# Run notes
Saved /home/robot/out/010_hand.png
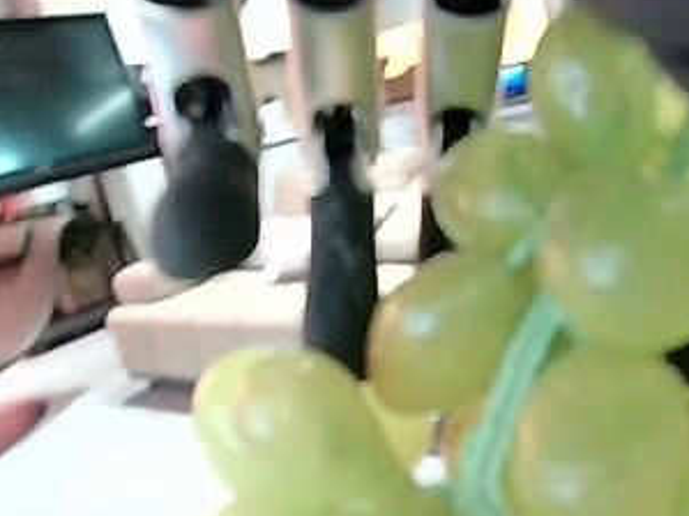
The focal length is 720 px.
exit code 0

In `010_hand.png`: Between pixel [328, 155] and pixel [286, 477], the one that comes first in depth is pixel [286, 477].
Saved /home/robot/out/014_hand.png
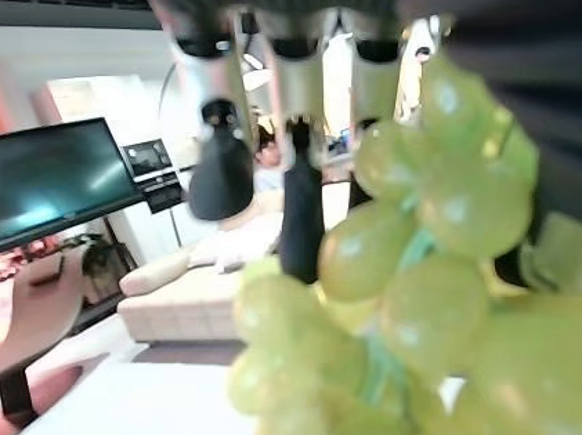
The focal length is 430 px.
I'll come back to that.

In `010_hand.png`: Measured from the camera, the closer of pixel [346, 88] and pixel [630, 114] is pixel [630, 114].
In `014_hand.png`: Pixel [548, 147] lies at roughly 4.9 centimetres from the camera.
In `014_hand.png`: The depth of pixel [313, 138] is 13.4 centimetres.
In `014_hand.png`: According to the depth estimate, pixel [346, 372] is 8.4 centimetres from the camera.
